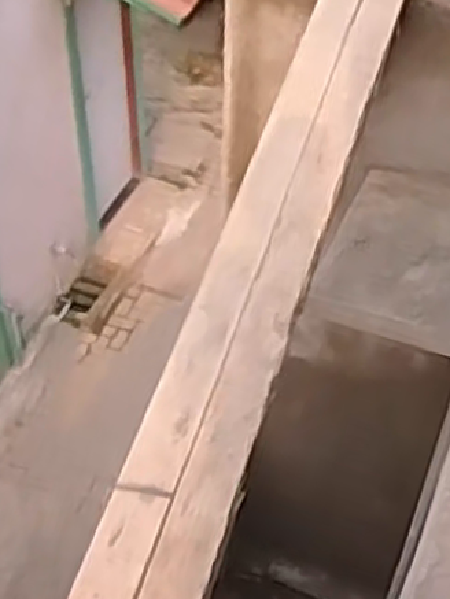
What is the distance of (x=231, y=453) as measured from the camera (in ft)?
6.07

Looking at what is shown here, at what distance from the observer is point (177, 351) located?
210.3cm

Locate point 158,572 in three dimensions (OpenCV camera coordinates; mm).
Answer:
(-129, 521, 1701)

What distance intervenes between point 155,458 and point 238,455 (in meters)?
0.18

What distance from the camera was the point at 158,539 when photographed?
175.5cm

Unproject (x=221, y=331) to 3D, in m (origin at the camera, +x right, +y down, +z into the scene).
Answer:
(-0.007, 0.076, 2.120)

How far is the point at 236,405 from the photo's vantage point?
1.94 meters

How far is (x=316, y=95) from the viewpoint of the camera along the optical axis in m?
2.77

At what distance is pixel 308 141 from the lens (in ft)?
8.63

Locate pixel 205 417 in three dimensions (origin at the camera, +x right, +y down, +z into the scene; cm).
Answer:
(-4.2, 25.1, 193.2)

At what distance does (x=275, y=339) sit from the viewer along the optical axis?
2.09 meters

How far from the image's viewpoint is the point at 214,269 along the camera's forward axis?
7.545 ft

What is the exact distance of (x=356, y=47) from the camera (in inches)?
112.91
